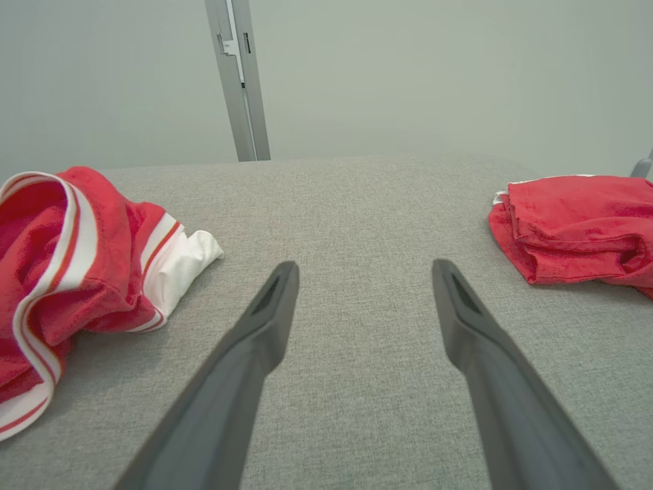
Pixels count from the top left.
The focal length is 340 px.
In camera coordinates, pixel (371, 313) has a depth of 23.3cm.
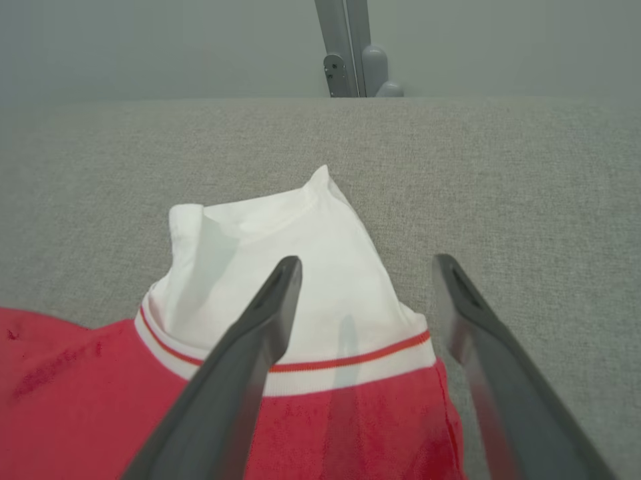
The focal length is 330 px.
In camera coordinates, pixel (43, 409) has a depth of 17.8cm.
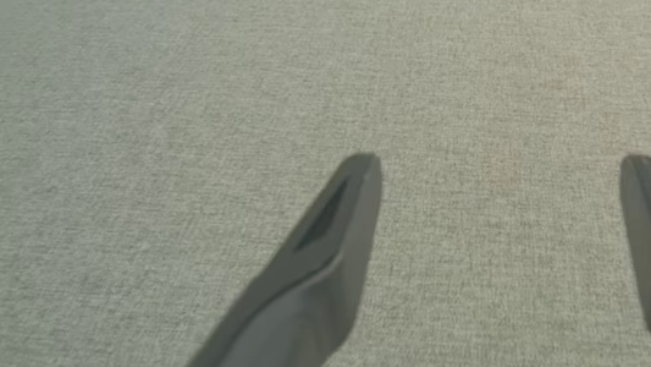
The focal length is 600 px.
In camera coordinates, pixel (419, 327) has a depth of 18.3cm.
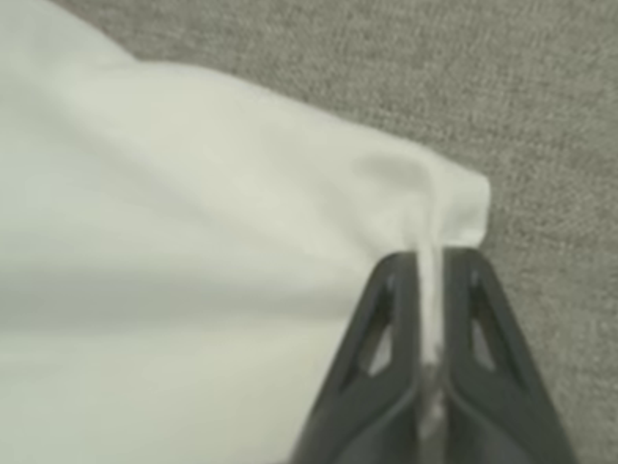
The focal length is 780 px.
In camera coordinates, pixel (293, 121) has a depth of 11.9cm.
